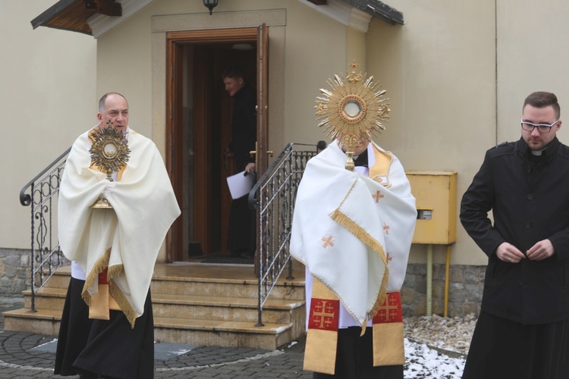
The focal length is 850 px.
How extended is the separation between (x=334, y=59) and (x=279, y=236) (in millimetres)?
1997

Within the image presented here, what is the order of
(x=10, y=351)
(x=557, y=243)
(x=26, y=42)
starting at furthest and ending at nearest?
(x=26, y=42)
(x=10, y=351)
(x=557, y=243)

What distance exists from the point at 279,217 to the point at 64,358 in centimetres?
350

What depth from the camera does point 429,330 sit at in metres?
8.83

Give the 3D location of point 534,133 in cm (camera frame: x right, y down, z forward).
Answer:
(137, -31, 468)

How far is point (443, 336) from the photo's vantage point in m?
8.55

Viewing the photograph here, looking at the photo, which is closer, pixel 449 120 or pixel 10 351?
pixel 10 351

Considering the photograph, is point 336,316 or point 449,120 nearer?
point 336,316

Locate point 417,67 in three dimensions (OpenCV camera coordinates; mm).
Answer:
(1469, -1352, 9414)

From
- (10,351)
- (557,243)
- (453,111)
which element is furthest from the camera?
(453,111)

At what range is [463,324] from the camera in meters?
9.07

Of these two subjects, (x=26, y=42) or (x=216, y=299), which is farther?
(x=26, y=42)

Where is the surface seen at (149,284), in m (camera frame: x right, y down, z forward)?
(-0.98, 0.69, 6.14)

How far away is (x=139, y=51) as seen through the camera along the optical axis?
32.0 ft

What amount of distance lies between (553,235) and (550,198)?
0.70 ft

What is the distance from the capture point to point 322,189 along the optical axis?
17.3 feet

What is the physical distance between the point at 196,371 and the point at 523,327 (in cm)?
308

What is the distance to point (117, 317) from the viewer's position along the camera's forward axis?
6020 millimetres

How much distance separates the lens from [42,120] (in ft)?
36.1

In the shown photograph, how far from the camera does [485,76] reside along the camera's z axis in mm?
9172

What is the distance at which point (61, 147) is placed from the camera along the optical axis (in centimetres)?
1088

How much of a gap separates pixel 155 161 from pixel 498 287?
271 cm

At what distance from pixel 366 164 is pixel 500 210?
967 millimetres
